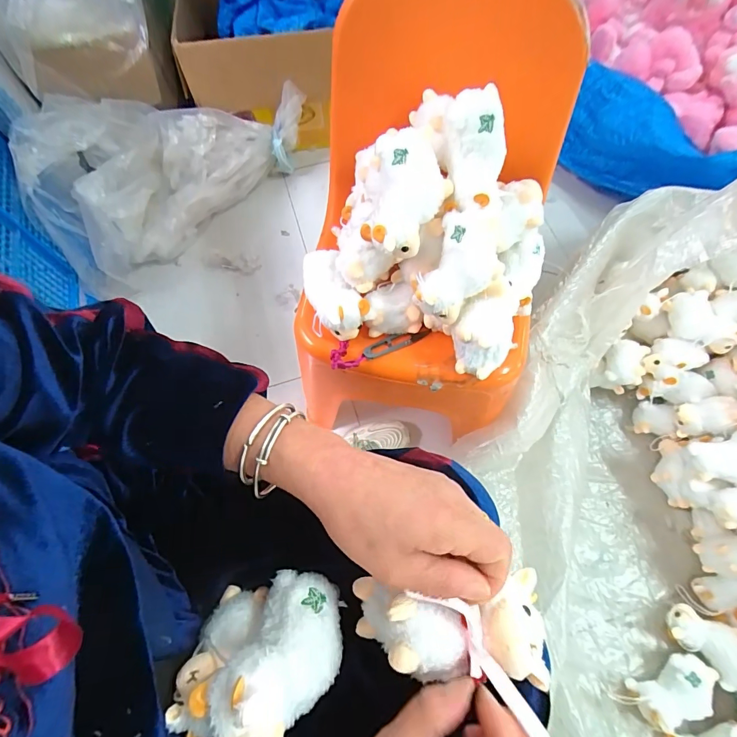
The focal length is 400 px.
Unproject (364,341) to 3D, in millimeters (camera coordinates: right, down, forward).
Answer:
(-5, -36, 544)

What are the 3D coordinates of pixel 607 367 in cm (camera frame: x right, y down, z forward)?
(44.8, -0.2, 75.6)

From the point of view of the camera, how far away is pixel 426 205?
0.432 m

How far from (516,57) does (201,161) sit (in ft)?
2.343

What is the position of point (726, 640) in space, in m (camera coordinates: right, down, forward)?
(0.555, 0.421, 0.623)

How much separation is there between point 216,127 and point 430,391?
0.783m

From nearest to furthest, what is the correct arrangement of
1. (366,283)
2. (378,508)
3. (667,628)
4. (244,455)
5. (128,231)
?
(378,508), (244,455), (366,283), (667,628), (128,231)

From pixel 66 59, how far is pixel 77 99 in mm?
85

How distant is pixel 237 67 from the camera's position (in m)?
0.889

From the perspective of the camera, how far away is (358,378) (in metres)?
0.561

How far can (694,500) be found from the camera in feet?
2.209

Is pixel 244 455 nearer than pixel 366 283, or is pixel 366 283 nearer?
pixel 244 455

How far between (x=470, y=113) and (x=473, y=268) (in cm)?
14.7

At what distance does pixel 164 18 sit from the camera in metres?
0.854

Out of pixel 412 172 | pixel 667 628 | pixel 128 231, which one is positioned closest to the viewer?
pixel 412 172

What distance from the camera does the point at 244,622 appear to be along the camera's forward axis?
320mm

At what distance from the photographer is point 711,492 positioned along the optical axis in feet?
2.139

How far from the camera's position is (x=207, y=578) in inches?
13.61

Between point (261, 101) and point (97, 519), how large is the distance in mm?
1011

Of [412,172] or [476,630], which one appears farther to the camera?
[412,172]

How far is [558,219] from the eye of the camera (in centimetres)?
103.5

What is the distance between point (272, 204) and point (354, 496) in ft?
3.100

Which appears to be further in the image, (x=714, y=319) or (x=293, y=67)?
(x=293, y=67)
